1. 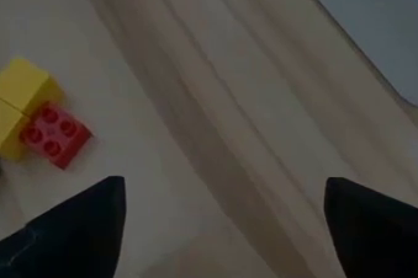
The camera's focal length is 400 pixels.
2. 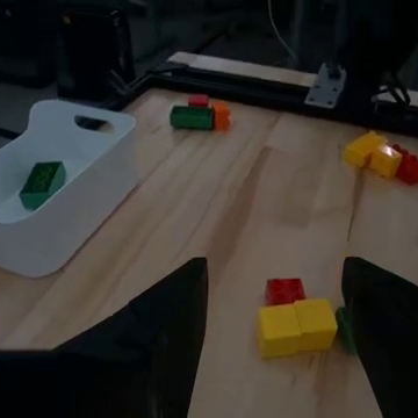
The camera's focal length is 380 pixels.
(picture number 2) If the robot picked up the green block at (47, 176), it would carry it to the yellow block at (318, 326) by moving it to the right in the frame.
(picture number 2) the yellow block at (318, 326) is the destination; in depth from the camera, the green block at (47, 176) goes closer
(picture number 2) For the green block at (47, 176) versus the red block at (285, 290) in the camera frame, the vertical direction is up.
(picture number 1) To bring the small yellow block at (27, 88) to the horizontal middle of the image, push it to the right.
